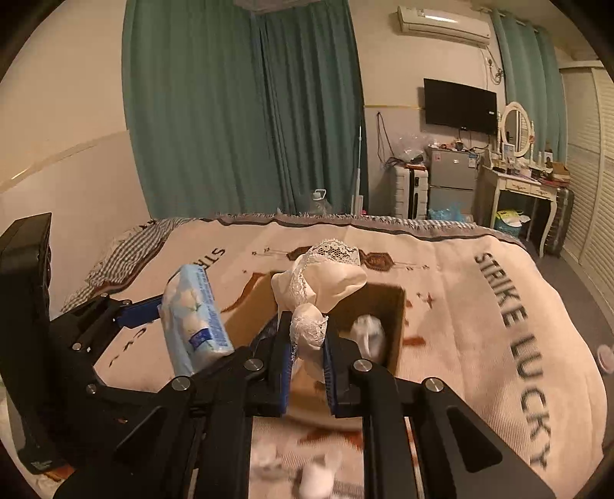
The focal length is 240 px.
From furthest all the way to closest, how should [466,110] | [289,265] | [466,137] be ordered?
[466,137] → [466,110] → [289,265]

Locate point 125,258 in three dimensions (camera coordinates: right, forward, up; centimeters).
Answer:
(-67.9, 70.2, -0.1)

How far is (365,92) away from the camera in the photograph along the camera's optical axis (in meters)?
1.706

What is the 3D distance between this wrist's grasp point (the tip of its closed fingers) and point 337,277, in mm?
31

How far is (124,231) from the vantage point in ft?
2.610

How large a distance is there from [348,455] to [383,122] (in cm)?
224.2

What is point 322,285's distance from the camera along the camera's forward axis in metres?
0.133

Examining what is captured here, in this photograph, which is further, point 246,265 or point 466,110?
point 466,110

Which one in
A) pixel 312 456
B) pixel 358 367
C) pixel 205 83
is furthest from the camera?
pixel 205 83

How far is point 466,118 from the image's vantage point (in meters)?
1.447

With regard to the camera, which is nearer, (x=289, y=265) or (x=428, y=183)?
(x=289, y=265)

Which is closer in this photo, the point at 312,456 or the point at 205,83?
the point at 312,456

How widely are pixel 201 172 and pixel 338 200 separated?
1.405 meters

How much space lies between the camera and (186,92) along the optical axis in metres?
1.042

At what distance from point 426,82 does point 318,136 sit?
1168 mm

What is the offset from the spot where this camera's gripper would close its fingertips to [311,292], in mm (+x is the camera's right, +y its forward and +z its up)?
(2, 0, 17)

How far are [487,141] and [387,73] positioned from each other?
1098 mm

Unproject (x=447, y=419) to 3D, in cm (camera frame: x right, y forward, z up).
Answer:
(4.2, 4.9, -4.8)

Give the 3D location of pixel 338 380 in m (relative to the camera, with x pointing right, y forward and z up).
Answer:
(0.011, 0.074, -0.043)

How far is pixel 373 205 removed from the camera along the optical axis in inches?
86.87

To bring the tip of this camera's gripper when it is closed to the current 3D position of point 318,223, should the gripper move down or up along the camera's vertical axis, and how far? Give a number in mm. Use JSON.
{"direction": "up", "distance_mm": 141}

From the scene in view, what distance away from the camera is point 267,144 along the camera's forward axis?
2107 millimetres

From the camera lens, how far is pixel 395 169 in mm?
1673

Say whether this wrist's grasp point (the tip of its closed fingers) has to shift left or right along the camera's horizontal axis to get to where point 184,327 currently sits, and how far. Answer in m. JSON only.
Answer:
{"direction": "left", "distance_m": 0.075}

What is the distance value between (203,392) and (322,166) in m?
2.367

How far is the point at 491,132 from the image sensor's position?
1405mm

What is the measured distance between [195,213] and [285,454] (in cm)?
140.9
